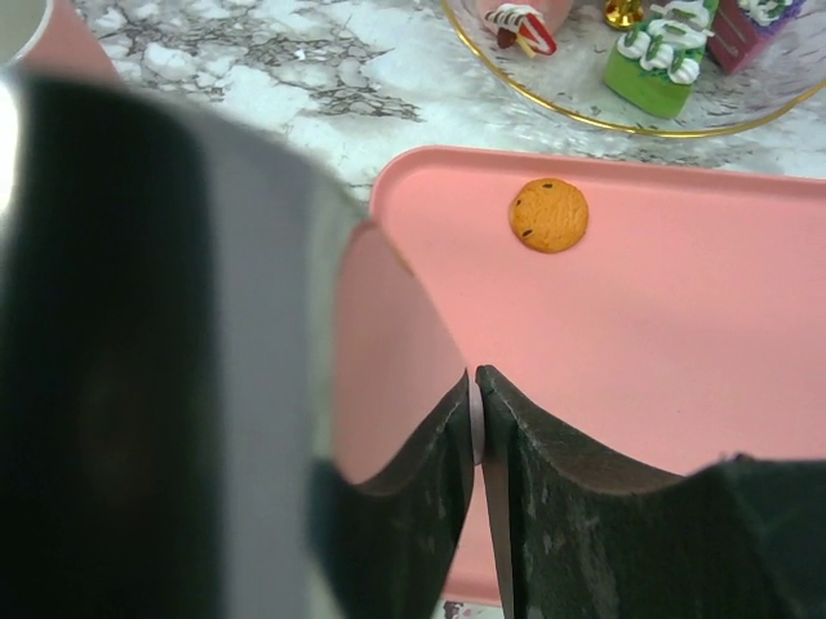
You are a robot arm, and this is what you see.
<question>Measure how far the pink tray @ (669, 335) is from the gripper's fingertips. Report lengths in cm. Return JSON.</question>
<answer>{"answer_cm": 16.8}</answer>
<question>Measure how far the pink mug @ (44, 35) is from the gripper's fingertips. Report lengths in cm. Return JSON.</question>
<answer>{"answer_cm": 19.4}</answer>
